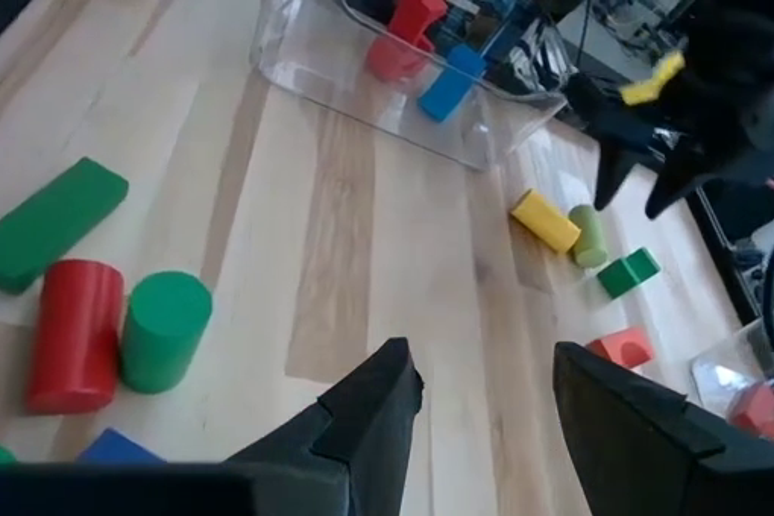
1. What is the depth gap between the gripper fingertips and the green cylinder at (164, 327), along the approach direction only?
Approximately 69mm.
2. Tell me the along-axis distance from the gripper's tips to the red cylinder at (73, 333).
Around 79mm forward.
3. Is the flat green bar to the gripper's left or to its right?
Left, judging by the image.
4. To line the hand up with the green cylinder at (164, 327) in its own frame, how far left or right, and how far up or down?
Move 115mm to the left and 27mm down.
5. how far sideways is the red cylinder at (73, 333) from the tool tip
My estimate is 158mm to the left.
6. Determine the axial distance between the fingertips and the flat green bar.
Around 121mm to go.
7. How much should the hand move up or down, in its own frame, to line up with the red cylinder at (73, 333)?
It's 35mm down.
